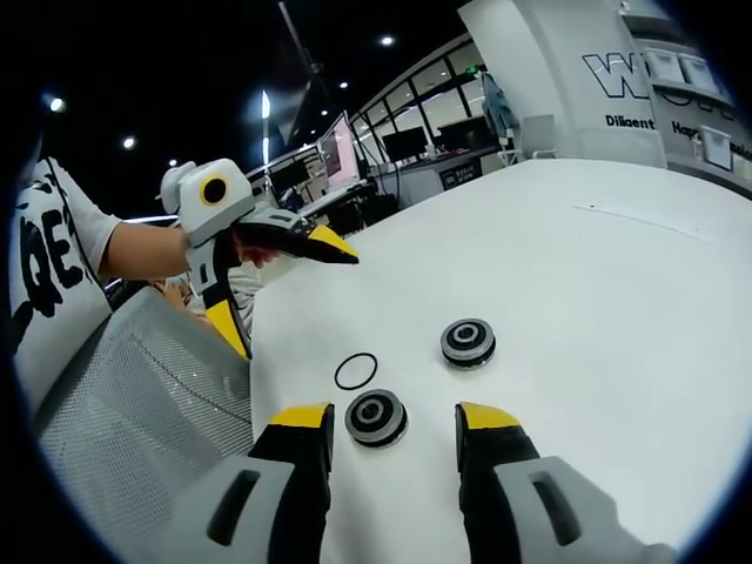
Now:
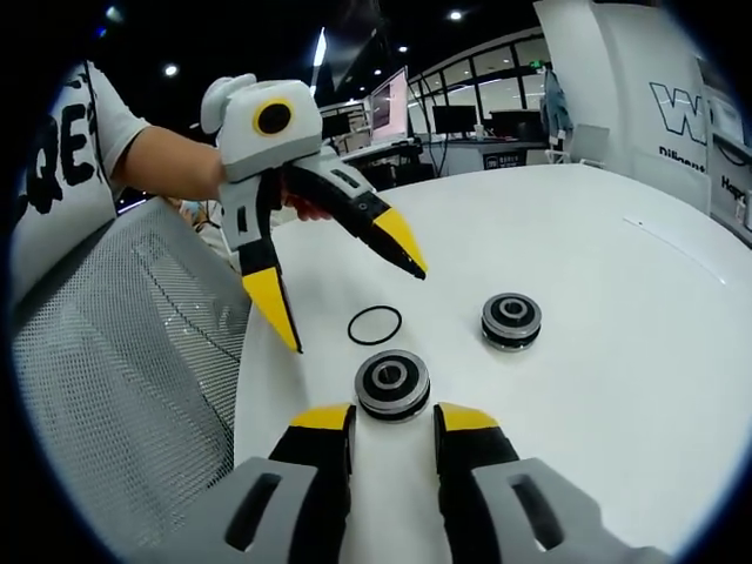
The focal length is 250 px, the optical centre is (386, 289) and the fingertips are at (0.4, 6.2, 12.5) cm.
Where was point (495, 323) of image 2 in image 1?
[451, 350]
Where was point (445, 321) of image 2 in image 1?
[413, 355]
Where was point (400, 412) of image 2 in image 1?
[383, 438]
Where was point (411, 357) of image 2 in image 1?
[386, 394]
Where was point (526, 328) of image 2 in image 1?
[481, 347]
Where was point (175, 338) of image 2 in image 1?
[186, 411]
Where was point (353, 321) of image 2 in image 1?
[338, 370]
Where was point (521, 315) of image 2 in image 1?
[473, 338]
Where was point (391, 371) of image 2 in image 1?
[372, 408]
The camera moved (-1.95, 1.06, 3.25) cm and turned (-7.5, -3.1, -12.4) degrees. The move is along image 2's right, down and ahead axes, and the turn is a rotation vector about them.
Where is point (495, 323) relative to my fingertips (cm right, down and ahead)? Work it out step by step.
Same point in image 1: (451, 350)
Lens distortion: too large to triangulate
Depth ≈ 14.7 cm
Right of the camera ≈ 6.9 cm
Down from the camera ≈ 2.2 cm
From the fingertips = (right, down, depth) − fingertips = (6.9, 2.2, 14.7) − (0.4, 6.2, 12.5) = (6.5, -4.0, 2.2) cm
Is that point where the fingertips would close? no
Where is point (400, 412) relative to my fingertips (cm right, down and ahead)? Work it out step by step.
Same point in image 1: (383, 438)
Lens distortion: too large to triangulate
Depth ≈ 11.8 cm
Right of the camera ≈ 0.7 cm
Down from the camera ≈ 6.3 cm
From the fingertips = (right, down, depth) − fingertips = (0.7, 6.3, 11.8) − (0.4, 6.2, 12.5) = (0.3, 0.1, -0.7) cm
Is that point where the fingertips would close? yes
